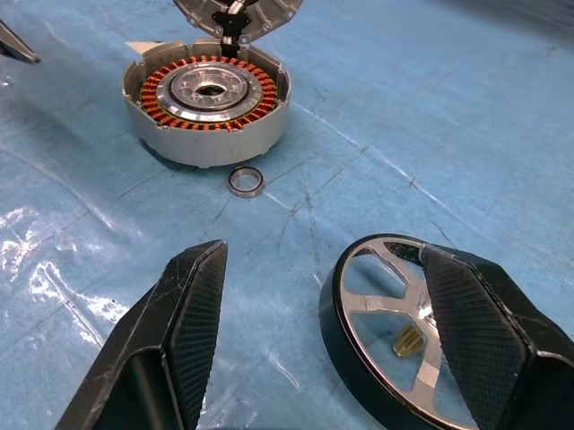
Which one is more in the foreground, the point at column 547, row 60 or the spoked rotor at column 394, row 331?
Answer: spoked rotor at column 394, row 331
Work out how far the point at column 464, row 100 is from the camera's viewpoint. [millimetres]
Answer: 278
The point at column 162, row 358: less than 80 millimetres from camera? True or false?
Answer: True.
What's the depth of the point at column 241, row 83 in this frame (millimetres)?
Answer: 210
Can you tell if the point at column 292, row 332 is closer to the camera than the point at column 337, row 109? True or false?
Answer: True.
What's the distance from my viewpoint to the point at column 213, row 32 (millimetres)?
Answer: 224
